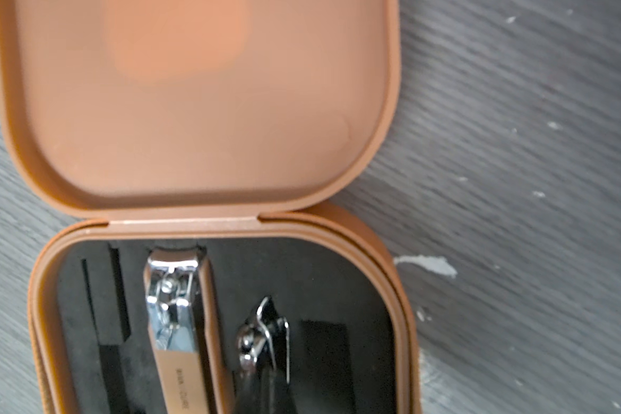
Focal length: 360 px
Query: To tow the larger clipper at (179,350) toward the nearer side edge of the picture, do you pull it right?
Options: no | yes
Result: no
Query: To move the larger clipper at (179,350) off the picture by the shortest route, should it be slid right or left?
Options: right | left
Result: left
